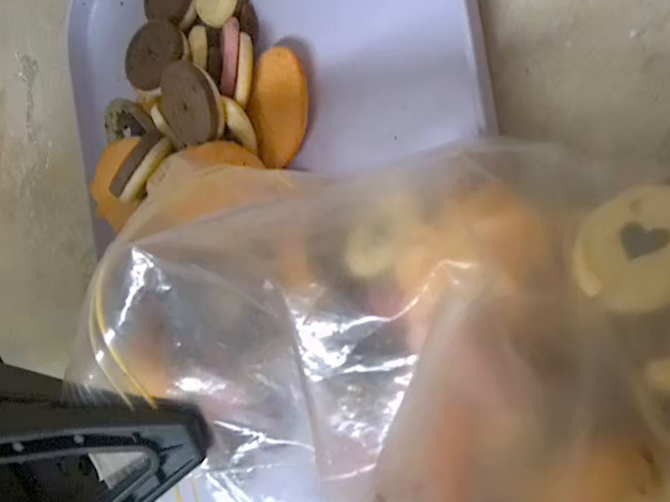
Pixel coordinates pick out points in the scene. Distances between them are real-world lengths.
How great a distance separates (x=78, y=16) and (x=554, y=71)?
30.1 centimetres

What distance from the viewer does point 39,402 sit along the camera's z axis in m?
0.20

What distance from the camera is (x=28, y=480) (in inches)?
8.18

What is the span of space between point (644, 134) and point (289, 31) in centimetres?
14.9

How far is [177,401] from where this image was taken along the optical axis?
0.637ft

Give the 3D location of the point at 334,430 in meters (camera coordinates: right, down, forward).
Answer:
(0.001, 0.044, 0.162)

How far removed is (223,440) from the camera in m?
0.19

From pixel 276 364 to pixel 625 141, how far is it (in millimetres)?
108

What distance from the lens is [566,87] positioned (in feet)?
0.56

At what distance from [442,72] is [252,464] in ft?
0.41

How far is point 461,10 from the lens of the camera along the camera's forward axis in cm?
19.4

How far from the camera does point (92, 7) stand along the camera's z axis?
1.263 ft

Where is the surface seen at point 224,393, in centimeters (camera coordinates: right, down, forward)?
(-3.0, 3.9, 18.5)

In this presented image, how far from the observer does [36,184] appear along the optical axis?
484 mm

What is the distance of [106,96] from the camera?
1.253 feet

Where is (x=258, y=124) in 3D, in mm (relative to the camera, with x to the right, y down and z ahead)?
(-27, -45, 257)

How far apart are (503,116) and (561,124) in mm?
20
